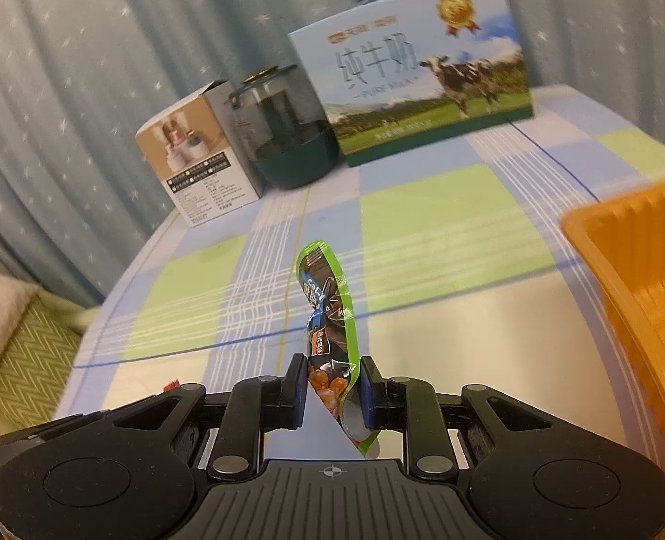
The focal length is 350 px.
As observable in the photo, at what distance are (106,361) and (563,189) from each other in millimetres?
539

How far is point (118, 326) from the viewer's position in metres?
0.405

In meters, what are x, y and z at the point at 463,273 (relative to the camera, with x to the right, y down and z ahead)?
(0.098, 0.002, 0.251)

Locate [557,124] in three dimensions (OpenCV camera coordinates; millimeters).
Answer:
(291, -191, 355)

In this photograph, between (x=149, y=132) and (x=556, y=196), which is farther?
(x=149, y=132)

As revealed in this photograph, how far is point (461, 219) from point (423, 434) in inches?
10.30

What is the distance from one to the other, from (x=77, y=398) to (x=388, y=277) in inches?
15.63

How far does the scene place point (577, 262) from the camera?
0.210 metres

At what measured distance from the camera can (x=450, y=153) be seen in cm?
39.0

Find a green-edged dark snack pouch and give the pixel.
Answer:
(331, 331)

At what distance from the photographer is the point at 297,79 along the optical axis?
402 mm

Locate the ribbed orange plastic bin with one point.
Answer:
(650, 284)

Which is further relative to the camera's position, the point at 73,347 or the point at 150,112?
the point at 73,347

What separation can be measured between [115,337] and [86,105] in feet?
1.992

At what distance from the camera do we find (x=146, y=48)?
52.7cm

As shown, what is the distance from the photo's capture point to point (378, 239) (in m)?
0.321

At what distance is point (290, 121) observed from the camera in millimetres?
425

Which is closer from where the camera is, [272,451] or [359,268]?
[272,451]

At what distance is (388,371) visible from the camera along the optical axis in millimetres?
217
